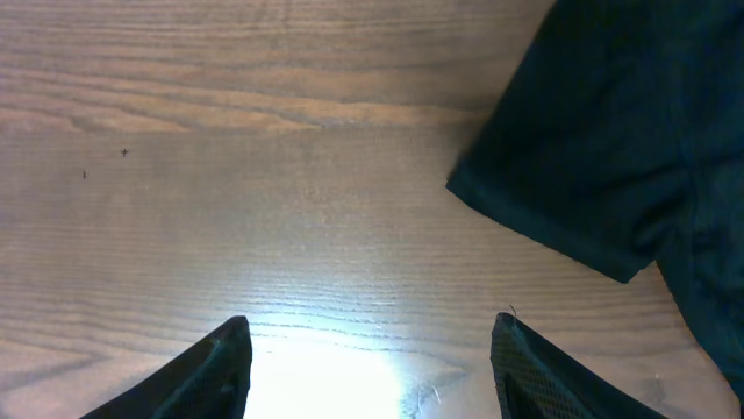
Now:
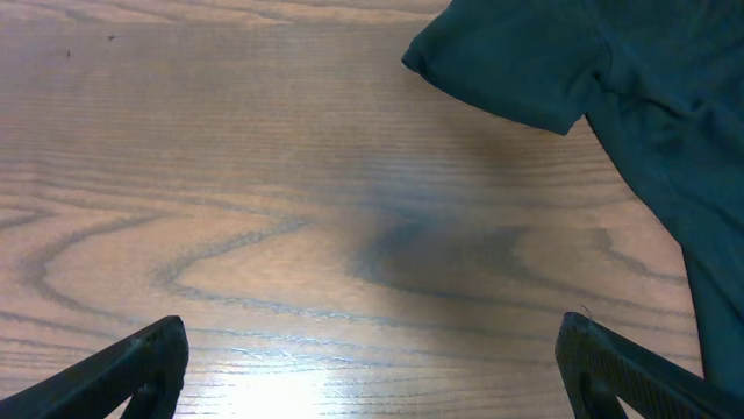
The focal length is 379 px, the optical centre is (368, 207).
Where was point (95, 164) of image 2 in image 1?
[136, 305]
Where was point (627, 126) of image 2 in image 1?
[700, 265]
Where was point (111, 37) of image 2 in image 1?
[123, 152]
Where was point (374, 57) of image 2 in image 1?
[414, 173]
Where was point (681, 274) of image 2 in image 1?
out of view
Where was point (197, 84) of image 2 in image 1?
[222, 210]
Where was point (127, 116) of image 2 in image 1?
[157, 250]
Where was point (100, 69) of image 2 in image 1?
[120, 192]
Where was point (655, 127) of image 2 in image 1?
[734, 268]
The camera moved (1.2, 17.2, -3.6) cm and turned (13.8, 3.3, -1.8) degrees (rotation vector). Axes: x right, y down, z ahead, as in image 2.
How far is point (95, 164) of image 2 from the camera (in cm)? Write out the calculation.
Same point in image 1: (136, 305)
Lens distortion: small
Corrected for the turn = (136, 305) rotated by (-13.8, -3.3, 1.8) degrees = (74, 408)
Shift in y = 408 − 164 = 244 px
Pixels from centre = 408 − 207 = 201 px
Depth = (focal length × move down − pixels from centre × move ahead) / shift = (379 × 17.2 − 201 × (-3.6)) / 244 = (6518.8 − (-723.6)) / 244 = 7242.4 / 244 = 29.7 cm
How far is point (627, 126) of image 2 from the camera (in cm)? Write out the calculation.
Same point in image 1: (700, 265)
Lens distortion: small
Corrected for the turn = (700, 265) rotated by (-13.8, -3.3, 1.8) degrees = (681, 369)
Shift in y = 369 − 126 = 243 px
Pixels from centre = 369 − 207 = 162 px
Depth = (focal length × move down − pixels from centre × move ahead) / shift = (379 × 17.2 − 162 × (-3.6)) / 243 = (6518.8 − (-583.2)) / 243 = 7102 / 243 = 29.2 cm
